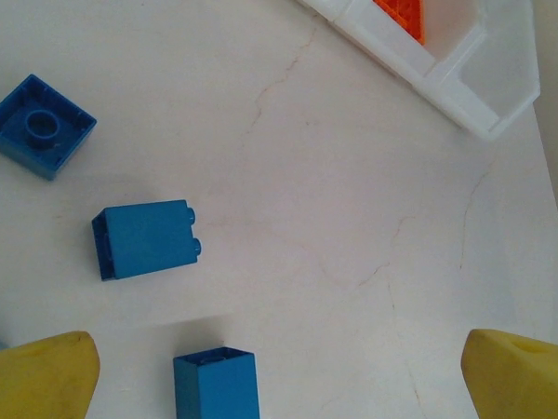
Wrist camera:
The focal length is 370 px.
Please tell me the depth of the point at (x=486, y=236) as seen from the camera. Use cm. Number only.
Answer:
42.1
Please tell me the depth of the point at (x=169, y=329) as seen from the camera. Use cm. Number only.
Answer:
19.2
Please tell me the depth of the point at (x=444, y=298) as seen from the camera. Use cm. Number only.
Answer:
34.8
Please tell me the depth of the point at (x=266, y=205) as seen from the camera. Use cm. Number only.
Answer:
24.5
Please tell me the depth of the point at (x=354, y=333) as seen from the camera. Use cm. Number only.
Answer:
27.1
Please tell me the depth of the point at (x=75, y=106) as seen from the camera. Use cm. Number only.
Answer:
16.3
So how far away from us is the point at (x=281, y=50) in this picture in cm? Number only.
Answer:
28.0
